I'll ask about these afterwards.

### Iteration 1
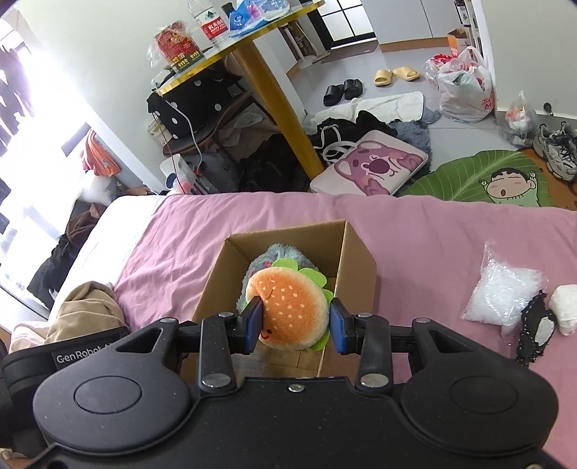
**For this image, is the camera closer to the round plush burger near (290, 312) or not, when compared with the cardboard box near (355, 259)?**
Yes.

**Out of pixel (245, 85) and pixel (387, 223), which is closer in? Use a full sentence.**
Of pixel (245, 85) and pixel (387, 223), nearest the camera position is pixel (387, 223).

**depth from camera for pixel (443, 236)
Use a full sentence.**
Along the camera's viewing axis, pixel (443, 236) is 0.261 m out.


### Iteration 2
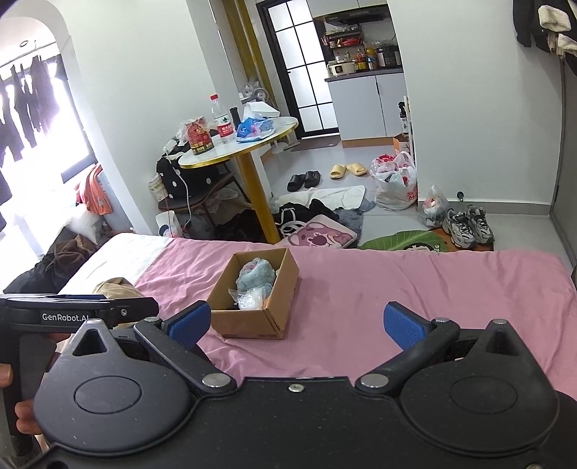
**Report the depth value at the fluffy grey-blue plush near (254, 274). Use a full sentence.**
Seen from the camera, the fluffy grey-blue plush near (254, 274) lies at a depth of 0.598 m.

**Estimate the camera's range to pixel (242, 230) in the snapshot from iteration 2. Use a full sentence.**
Looking through the camera, pixel (242, 230) in the snapshot from iteration 2 is about 1.515 m away.

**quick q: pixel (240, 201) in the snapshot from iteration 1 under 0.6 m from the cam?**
Yes.

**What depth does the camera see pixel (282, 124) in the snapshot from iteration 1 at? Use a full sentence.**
Relative to the camera, pixel (282, 124) in the snapshot from iteration 1 sits at a depth of 0.841 m.

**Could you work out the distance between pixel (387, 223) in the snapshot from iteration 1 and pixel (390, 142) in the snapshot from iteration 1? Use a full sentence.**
Going straight from pixel (387, 223) in the snapshot from iteration 1 to pixel (390, 142) in the snapshot from iteration 1 covers 0.755 m.

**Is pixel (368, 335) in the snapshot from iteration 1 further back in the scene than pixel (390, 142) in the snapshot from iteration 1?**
No.

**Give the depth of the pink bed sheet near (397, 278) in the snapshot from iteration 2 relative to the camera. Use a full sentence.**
The pink bed sheet near (397, 278) in the snapshot from iteration 2 is at a depth of 0.553 m.

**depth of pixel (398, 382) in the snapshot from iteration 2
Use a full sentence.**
The photo places pixel (398, 382) in the snapshot from iteration 2 at a depth of 0.056 m.

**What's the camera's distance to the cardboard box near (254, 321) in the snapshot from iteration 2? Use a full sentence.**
In camera coordinates, the cardboard box near (254, 321) in the snapshot from iteration 2 has a depth of 0.482 m.

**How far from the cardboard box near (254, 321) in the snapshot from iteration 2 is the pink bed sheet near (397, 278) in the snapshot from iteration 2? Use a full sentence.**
Taking depth into account, the pink bed sheet near (397, 278) in the snapshot from iteration 2 and the cardboard box near (254, 321) in the snapshot from iteration 2 are 0.313 m apart.

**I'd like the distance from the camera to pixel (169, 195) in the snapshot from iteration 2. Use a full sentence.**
Looking through the camera, pixel (169, 195) in the snapshot from iteration 2 is about 1.551 m away.

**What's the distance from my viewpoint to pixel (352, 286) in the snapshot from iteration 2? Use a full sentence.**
The estimated depth of pixel (352, 286) in the snapshot from iteration 2 from the camera is 0.579 m.

